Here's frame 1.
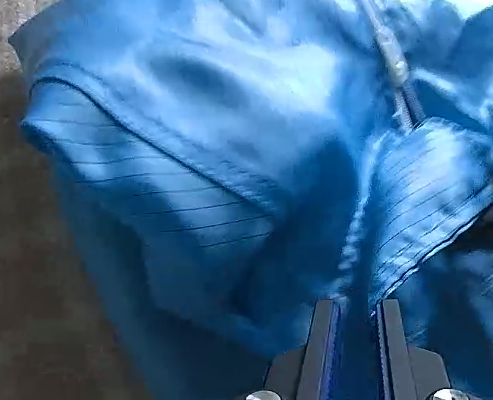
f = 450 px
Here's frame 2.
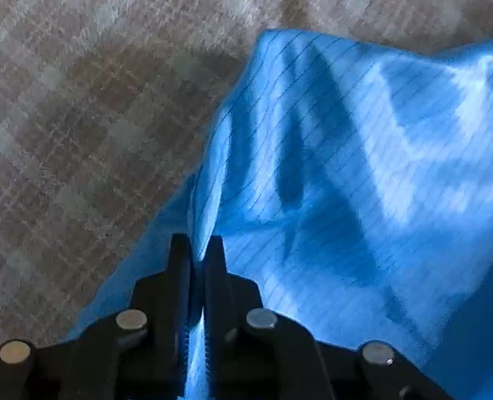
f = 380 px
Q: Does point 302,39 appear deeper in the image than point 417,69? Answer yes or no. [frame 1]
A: no
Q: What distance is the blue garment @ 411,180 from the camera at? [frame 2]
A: 13.5cm
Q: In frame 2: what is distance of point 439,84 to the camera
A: 12.9cm
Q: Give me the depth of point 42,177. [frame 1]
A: 19.2cm
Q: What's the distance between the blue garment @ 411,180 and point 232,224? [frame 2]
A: 7.0cm
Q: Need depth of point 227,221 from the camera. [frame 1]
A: 13.6cm
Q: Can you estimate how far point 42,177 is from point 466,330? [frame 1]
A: 19.4cm
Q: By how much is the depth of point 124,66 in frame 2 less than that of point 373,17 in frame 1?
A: 4.9cm
